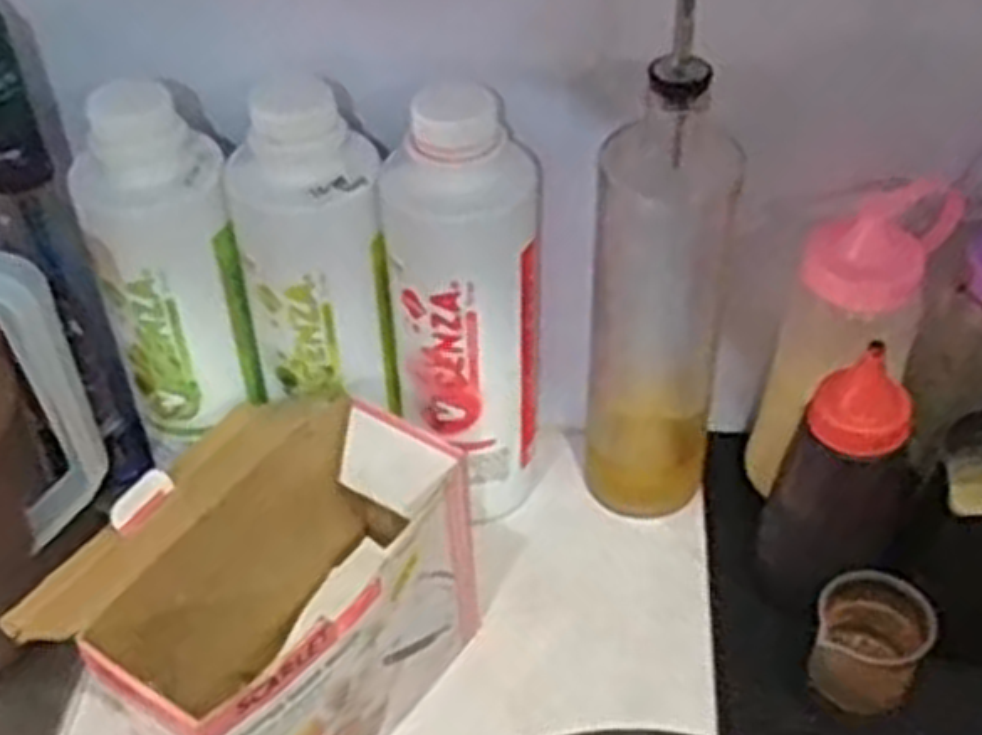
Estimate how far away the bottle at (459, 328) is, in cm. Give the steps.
Edge pixels: (476, 81), (476, 521)
True span ~ 23.8 cm
Span in the image = 521 - 81 = 440 px
Focal length ~ 1250 px
Depth = focal length * true span / span in the image = 1250 * 23.8 / 440 = 67.6 cm
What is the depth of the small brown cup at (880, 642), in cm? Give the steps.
Edge pixels: (872, 569), (872, 715)
True span ~ 7.2 cm
Span in the image = 715 - 569 = 146 px
Depth = focal length * true span / span in the image = 1250 * 7.2 / 146 = 61.6 cm
